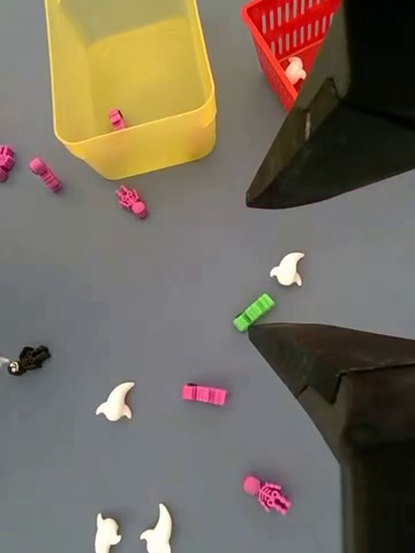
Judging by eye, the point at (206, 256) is 32 cm from the camera.
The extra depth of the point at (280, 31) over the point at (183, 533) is 8 cm.
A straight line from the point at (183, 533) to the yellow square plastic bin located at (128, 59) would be 43 cm long.
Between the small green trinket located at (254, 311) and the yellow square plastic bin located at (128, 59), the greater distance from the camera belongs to the yellow square plastic bin.
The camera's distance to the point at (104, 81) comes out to 38 cm.
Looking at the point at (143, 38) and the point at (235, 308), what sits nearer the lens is the point at (235, 308).
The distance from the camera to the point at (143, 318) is 31 cm.
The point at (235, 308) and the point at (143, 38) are 29 cm apart.
